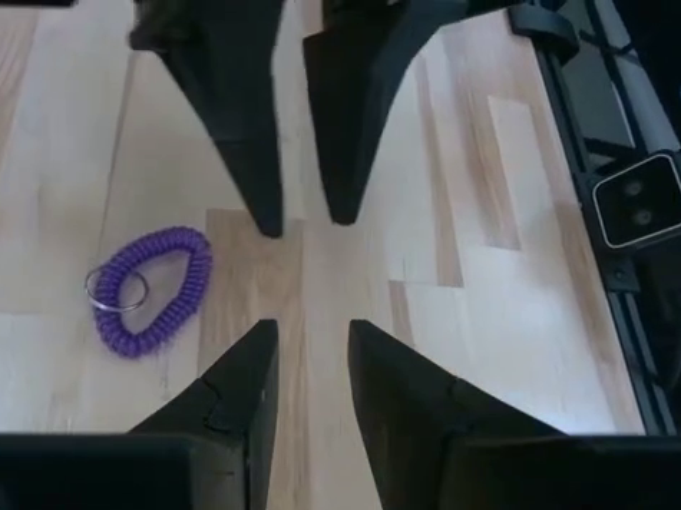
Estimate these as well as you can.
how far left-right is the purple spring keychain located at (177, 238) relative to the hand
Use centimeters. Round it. left: 5
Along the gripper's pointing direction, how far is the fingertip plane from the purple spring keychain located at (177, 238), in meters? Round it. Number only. 0.09
